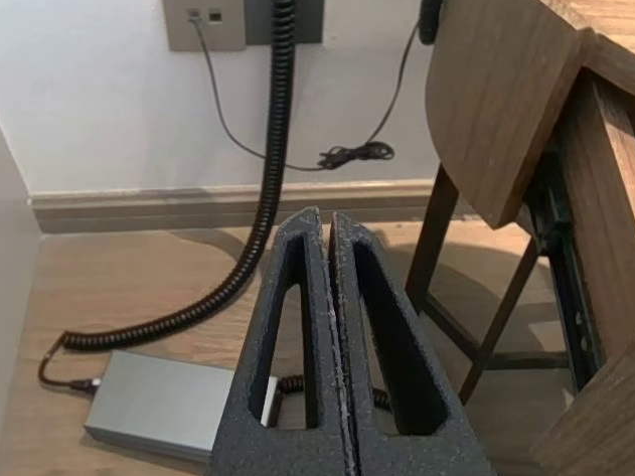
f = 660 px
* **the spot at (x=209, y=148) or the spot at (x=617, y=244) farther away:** The spot at (x=209, y=148).
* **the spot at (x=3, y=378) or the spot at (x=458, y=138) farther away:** The spot at (x=3, y=378).
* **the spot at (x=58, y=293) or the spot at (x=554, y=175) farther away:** The spot at (x=58, y=293).
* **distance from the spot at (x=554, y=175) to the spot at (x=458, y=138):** 73 mm.
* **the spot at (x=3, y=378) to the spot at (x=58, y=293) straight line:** 144 mm.
